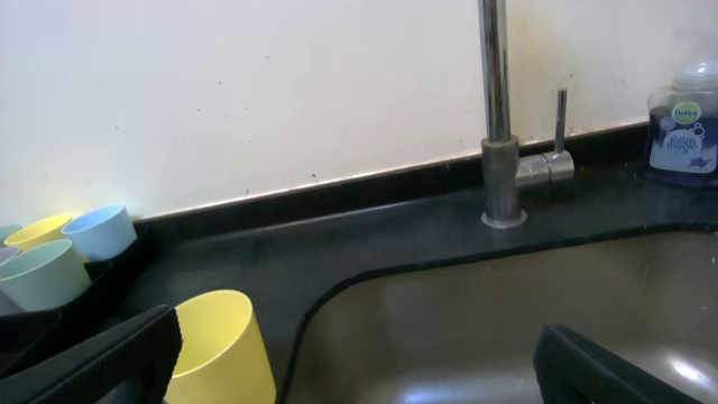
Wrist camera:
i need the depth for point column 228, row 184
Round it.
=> around 20 in
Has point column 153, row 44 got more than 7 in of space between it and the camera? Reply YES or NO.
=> YES
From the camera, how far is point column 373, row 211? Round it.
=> around 20 in
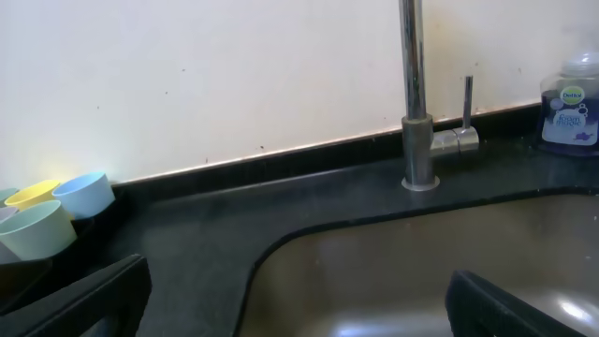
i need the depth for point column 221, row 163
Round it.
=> around 20 in
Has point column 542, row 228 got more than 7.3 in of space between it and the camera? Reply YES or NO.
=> YES
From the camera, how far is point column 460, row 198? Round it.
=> around 14 in
